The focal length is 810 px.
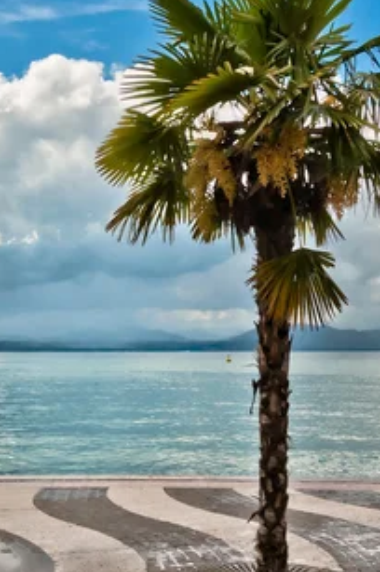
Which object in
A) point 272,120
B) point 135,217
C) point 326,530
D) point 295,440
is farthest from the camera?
point 295,440

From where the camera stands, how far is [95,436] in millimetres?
43983

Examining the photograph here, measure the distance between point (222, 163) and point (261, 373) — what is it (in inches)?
82.3

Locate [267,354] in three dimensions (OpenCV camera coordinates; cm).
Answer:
(73, 65, 776)

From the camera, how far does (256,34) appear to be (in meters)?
7.84

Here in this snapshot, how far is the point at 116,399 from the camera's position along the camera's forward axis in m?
78.2

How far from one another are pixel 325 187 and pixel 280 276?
4.07 ft

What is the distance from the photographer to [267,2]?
25.3ft

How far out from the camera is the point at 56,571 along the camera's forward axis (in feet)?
29.1

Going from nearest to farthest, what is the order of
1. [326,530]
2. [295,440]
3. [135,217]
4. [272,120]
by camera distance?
1. [272,120]
2. [135,217]
3. [326,530]
4. [295,440]

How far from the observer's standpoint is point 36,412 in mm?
62265

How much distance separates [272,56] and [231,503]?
789 centimetres

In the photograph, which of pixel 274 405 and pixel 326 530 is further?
pixel 326 530

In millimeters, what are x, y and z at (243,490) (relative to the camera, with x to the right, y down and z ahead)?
(938, 3642, 14540)

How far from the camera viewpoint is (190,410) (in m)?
65.1

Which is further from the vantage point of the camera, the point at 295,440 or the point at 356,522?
the point at 295,440

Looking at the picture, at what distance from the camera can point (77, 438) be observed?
1714 inches

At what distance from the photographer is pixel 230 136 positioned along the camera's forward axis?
25.6ft

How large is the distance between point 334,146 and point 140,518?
21.6 ft

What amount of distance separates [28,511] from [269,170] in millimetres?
7371

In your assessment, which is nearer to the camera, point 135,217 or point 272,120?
point 272,120

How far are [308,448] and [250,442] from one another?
3.38 meters

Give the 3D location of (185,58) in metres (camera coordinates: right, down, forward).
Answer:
(-0.05, -2.17, 7.77)
